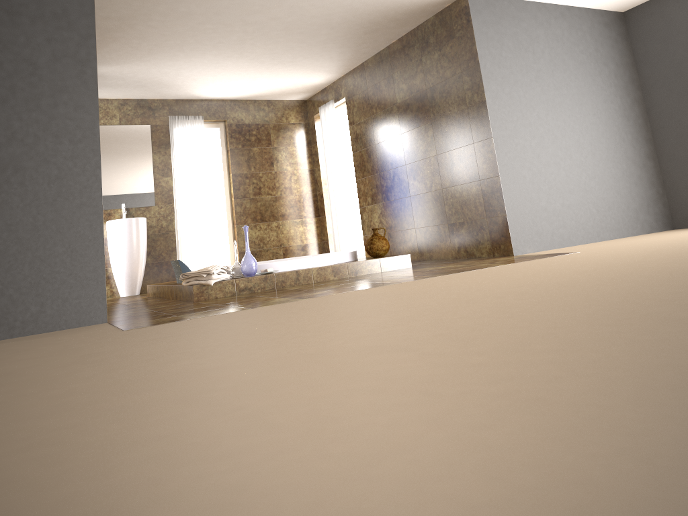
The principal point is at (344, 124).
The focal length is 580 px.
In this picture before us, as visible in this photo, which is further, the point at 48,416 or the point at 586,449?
the point at 48,416

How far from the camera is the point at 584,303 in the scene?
1.91 meters

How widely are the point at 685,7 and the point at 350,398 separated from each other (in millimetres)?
6379

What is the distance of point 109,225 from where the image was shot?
6.90 m

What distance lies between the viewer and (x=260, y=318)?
8.87ft

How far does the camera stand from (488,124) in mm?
5384

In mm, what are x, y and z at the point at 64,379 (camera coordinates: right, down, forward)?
(-824, 752, 1709)

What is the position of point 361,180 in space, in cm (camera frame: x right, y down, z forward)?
(23, 72, 744)

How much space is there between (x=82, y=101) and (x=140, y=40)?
215 cm

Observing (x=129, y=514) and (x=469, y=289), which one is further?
(x=469, y=289)

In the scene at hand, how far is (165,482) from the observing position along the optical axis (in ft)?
2.60

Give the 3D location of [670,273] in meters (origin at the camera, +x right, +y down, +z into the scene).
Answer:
(1.37, 0.62, 2.43)

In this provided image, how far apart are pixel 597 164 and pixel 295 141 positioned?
4.28 meters

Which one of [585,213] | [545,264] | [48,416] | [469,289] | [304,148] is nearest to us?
[48,416]

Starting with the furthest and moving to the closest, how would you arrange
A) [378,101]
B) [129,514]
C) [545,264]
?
[378,101] → [545,264] → [129,514]

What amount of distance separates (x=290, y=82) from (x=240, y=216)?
6.43 ft

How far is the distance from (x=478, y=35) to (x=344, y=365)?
4560mm

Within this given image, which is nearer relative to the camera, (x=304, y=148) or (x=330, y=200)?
(x=330, y=200)

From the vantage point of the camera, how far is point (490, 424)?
2.82ft

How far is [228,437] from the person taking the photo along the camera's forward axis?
0.96 meters

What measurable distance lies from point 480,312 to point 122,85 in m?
6.10

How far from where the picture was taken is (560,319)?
1.66m

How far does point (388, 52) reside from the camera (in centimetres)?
685
